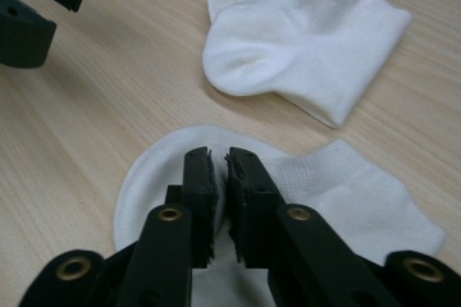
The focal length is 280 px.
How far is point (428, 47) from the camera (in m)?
0.149
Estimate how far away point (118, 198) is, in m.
0.116
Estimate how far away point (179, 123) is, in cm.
13.4
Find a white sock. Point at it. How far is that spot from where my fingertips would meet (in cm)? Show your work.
Where the fingertips would meet: at (216, 169), depth ~ 11.2 cm
White sock: at (305, 49), depth ~ 13.9 cm
Forward = object depth - fingertip depth = 13.9 - 11.2 = 2.7 cm
Right of the fingertips ~ 4.7 cm
Down from the fingertips ~ -5.9 cm
Total distance = sqrt(forward**2 + right**2 + down**2) = sqrt(2.7**2 + 4.7**2 + (-5.9)**2) = 8.0 cm
